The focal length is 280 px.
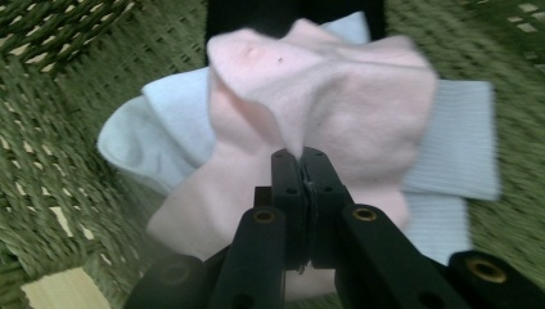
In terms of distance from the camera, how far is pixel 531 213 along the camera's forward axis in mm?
159

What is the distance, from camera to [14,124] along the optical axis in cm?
13.5

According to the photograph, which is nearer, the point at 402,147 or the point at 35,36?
the point at 402,147

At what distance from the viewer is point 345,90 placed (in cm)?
11.1

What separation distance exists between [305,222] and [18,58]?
20.8cm

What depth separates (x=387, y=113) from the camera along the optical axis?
116 mm

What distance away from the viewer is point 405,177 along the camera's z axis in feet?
0.502

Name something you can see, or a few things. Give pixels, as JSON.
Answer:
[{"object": "pink sock", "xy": [334, 97]}]

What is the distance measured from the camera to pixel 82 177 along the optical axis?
152 mm

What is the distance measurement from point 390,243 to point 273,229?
1.04 inches

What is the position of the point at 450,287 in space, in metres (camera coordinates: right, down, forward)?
(0.031, 0.023, 0.049)

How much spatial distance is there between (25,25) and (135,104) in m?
0.080

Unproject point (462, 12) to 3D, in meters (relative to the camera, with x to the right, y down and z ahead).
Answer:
(0.123, -0.092, 0.178)

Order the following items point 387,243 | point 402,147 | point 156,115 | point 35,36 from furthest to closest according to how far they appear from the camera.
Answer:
point 35,36 → point 156,115 → point 402,147 → point 387,243

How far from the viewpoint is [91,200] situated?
0.144 metres

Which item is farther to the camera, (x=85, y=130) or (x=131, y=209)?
(x=85, y=130)

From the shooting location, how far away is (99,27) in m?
0.196

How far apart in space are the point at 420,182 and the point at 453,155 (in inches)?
0.97
